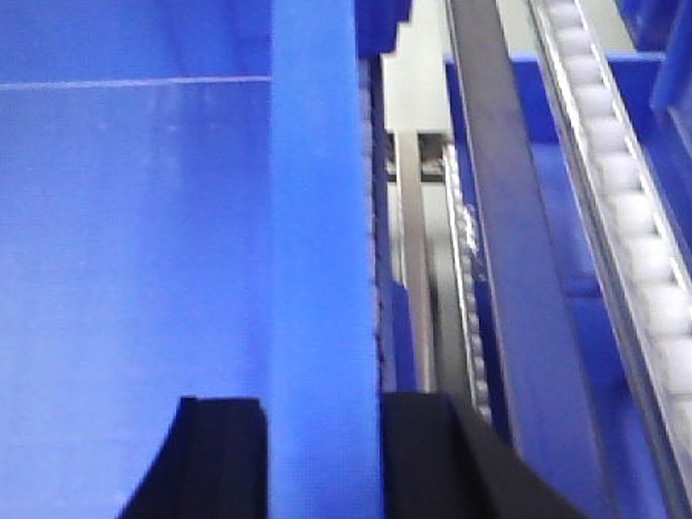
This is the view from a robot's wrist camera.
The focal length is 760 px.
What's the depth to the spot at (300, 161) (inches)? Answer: ~5 inches
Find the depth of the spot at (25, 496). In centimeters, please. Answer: ~25 centimeters
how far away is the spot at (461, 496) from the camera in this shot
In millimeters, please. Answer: ~92 millimeters
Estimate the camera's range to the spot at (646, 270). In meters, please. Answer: ~0.43 meters
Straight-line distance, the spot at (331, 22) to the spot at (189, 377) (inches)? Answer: ~6 inches
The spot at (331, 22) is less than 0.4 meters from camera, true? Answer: yes
